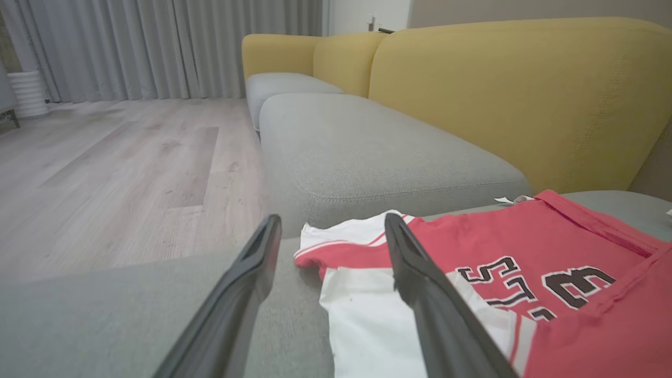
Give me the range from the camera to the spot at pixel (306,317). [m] Roughly 0.194 metres from the viewpoint.
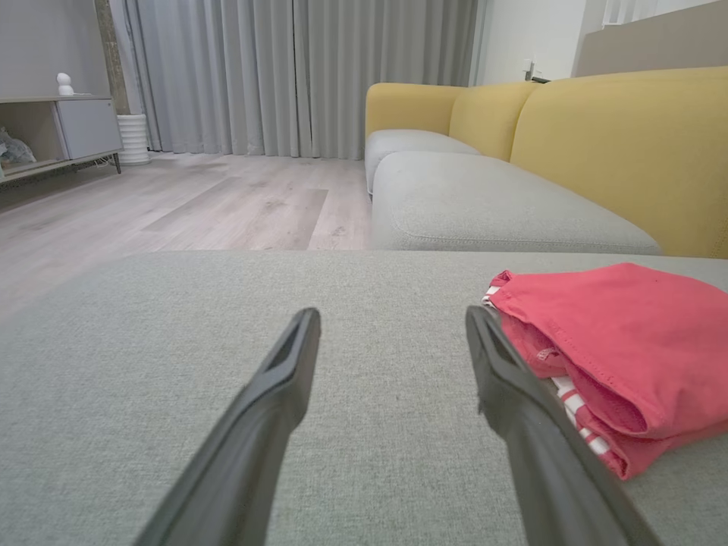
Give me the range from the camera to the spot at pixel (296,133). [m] Roughly 3.554 metres from the viewpoint.
